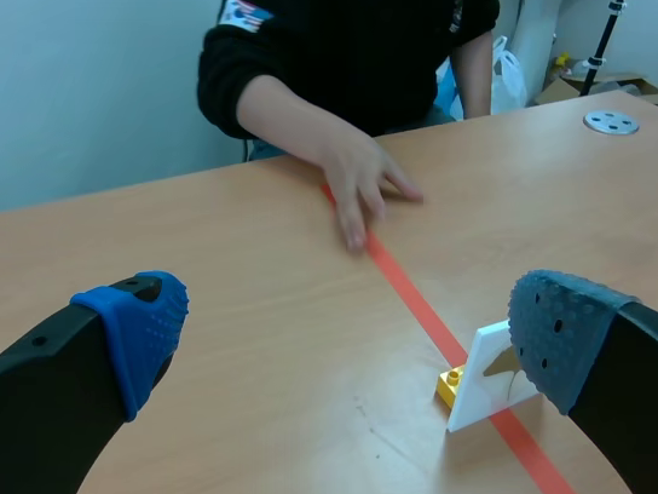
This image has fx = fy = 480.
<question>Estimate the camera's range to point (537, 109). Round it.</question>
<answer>About 80 cm</answer>
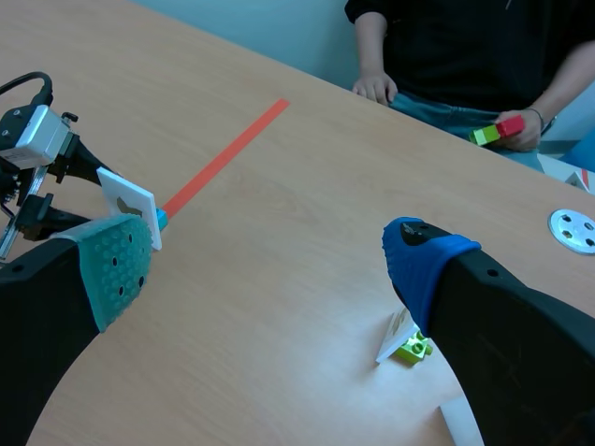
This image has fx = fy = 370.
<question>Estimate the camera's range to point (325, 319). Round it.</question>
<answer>About 39 cm</answer>
